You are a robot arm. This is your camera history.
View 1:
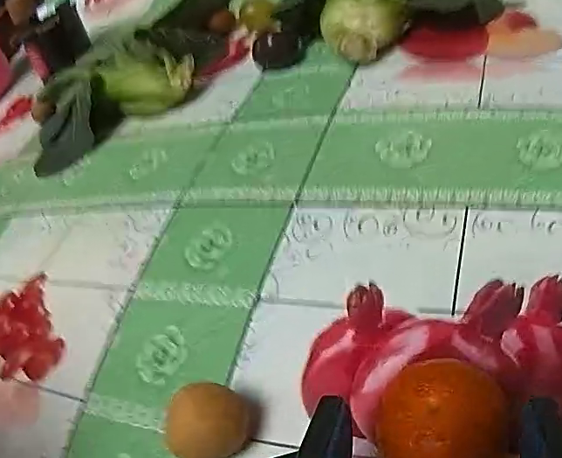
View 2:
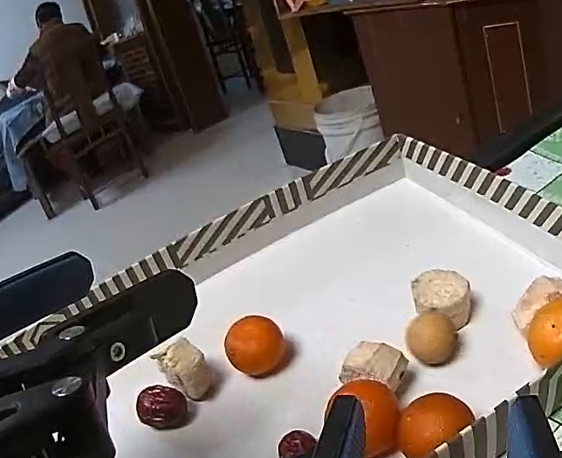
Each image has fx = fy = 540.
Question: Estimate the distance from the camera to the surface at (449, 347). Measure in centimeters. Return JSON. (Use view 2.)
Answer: {"answer_cm": 23.8}

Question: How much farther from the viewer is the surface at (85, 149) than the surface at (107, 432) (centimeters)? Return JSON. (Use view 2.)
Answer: {"answer_cm": 308.8}

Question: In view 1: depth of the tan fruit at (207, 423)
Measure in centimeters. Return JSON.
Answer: {"answer_cm": 14.0}

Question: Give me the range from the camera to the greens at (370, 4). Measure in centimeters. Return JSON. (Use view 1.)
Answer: {"answer_cm": 26.7}

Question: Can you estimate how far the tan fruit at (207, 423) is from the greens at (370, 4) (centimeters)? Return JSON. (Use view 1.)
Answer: {"answer_cm": 22.2}

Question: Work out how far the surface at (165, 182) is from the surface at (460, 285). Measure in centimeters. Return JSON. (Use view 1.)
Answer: {"answer_cm": 15.5}

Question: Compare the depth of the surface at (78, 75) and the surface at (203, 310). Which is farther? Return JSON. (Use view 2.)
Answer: {"answer": "surface at (78, 75)"}

